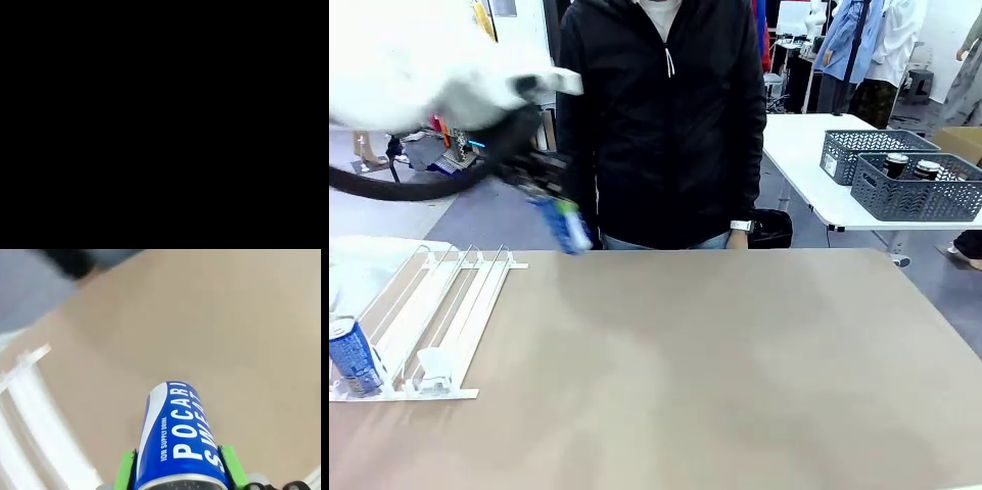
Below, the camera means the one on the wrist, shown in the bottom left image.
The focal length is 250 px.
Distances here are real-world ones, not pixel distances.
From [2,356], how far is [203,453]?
1.702 feet

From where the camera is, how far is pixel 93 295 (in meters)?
0.492

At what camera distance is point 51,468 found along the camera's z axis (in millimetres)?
437

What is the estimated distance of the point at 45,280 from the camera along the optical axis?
1.198 metres

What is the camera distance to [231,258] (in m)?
0.500

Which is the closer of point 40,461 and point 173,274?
point 40,461

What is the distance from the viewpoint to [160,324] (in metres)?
0.479

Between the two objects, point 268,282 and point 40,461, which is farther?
point 268,282

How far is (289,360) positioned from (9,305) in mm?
1319

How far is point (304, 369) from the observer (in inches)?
18.02

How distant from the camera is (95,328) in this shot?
18.94 inches

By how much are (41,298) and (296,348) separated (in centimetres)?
120.4

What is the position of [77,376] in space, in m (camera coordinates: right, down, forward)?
(-0.159, 0.011, 0.467)

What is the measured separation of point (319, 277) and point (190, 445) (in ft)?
1.912

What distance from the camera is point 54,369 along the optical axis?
0.470 m

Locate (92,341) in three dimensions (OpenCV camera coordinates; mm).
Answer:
(-133, -56, 477)

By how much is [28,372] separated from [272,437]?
50.2 cm

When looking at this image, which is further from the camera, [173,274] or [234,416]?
[173,274]

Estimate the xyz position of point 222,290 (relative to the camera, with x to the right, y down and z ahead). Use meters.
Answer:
(0.126, -0.163, 0.488)

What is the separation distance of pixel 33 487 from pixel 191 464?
1.530 ft

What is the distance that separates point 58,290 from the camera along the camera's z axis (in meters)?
1.215
